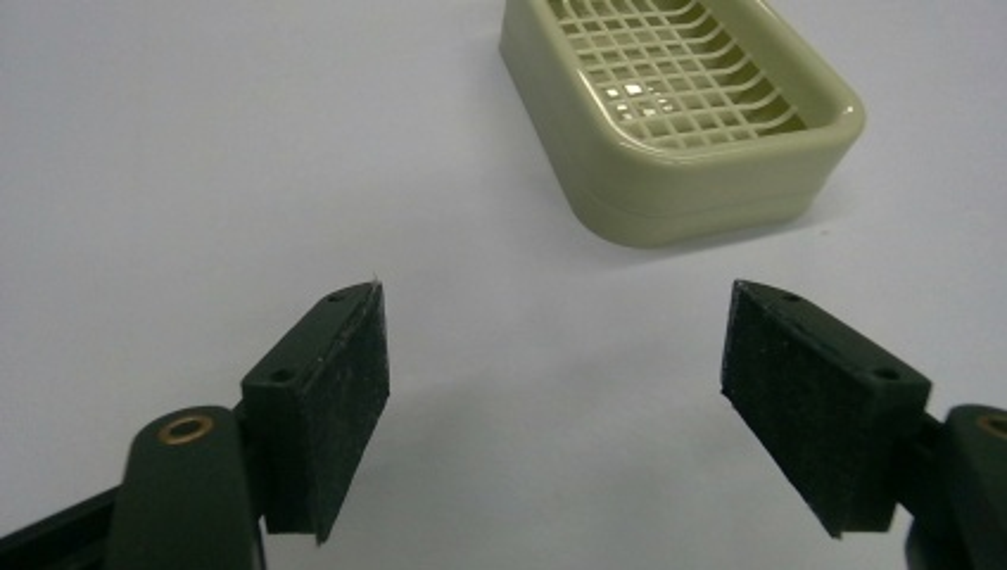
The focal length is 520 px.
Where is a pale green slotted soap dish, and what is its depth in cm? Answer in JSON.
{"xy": [697, 117], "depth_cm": 17.0}
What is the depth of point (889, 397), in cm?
6.5
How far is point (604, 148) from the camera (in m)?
0.14
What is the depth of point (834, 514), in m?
0.07
